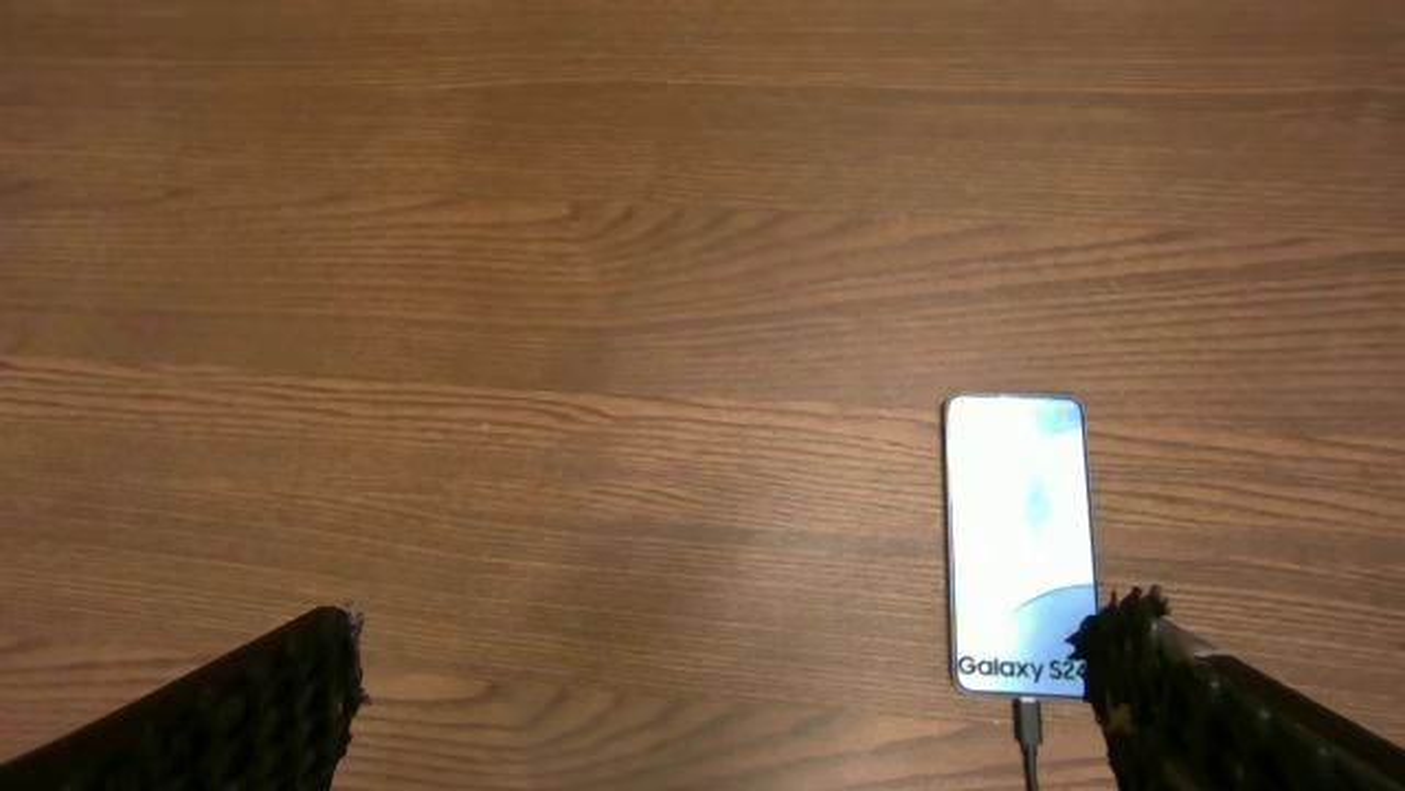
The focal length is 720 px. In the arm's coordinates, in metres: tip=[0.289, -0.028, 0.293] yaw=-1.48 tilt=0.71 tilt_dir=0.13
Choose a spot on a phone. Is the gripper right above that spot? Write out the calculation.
Phone: pixel (1021, 550)
Going straight down, the gripper lands at: (719, 601)
Offset right in the picture: about 0.162 m
Offset up in the picture: about 0.026 m
Picture right, in the arm's axes = (cos(yaw), sin(yaw)) = (cos(-1.48), sin(-1.48)) = (0.091, -0.996)
Picture up, in the arm's axes = (-sin(yaw), cos(yaw)) = (0.996, 0.091)
Move = offset right * picture right + offset up * picture up = 0.162 * (0.091, -0.996) + 0.026 * (0.996, 0.091) = (0.041, -0.159) m
Goal = tip + move = (0.289, -0.028) + (0.041, -0.159) = (0.330, -0.187) m
Length of the move = sqrt(0.041^2 + (-0.159)^2) = 0.164 m
Lined up (within 0.02 m)? 0.164 >= 0.02, so no
